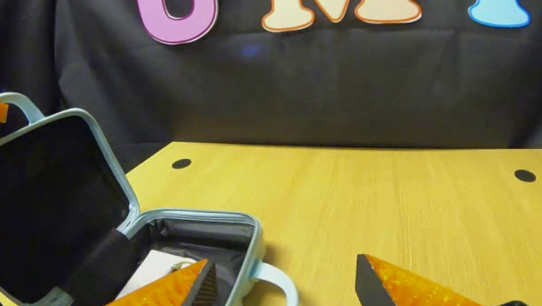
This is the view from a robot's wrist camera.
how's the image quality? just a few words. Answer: fairly clear, a bit soft and grainy
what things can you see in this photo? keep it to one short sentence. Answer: an open light blue case with a white item inside, a wooden table, a black cloth backdrop with colourful letters, and orange gripper fingers.
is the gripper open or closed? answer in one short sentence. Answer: the gripper is open, with its two fingers well apart.
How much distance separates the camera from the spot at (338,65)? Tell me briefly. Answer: 61.9 cm from the camera.
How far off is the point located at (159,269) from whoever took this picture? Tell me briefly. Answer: It's roughly 38.5 cm from the lens.
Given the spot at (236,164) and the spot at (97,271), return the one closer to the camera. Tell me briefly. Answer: The spot at (97,271) is closer to the camera.
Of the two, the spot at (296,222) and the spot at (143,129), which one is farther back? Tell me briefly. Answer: Looks like the spot at (143,129).
